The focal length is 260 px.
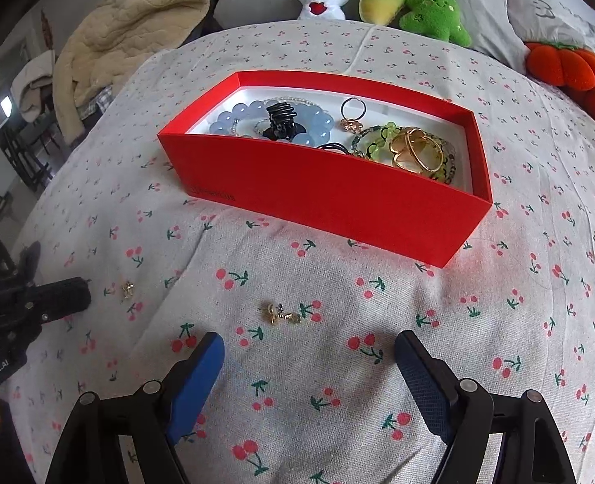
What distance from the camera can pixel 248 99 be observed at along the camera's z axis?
0.171m

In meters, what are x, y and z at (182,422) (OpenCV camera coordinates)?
(-0.038, 0.055, 0.060)

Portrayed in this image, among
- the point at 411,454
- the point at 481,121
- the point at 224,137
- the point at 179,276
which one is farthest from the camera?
the point at 481,121

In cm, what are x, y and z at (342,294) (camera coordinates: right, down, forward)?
(2.2, 2.5, 12.0)

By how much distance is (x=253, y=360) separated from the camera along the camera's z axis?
4.24 inches

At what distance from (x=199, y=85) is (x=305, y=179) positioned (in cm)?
30.4

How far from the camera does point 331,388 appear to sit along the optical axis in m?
0.097

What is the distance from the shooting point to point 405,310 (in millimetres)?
112

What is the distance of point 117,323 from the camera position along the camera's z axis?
12.2 centimetres

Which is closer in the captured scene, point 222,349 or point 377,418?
point 377,418

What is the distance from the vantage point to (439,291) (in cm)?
11.5

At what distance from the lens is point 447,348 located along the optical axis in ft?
0.320

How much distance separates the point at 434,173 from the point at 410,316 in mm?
73

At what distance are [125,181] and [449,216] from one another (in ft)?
0.810

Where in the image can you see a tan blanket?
(132, 20)

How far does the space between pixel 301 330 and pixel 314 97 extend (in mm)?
151

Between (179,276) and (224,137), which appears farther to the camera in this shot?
(179,276)

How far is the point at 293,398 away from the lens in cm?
9.6

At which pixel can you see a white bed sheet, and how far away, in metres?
(516, 314), 0.097 metres
